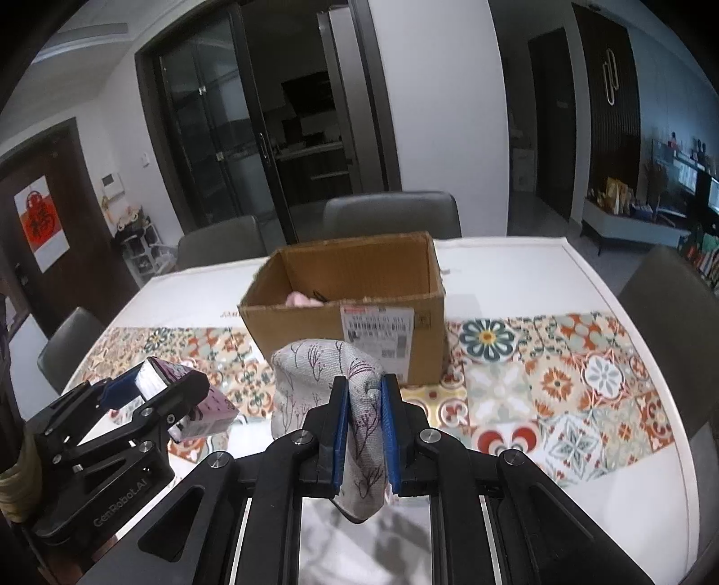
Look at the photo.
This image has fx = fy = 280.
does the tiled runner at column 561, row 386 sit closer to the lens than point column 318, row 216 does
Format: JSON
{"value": true}
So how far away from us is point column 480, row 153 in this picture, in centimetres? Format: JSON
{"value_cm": 114.3}
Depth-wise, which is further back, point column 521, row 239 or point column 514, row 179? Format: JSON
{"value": "point column 514, row 179"}
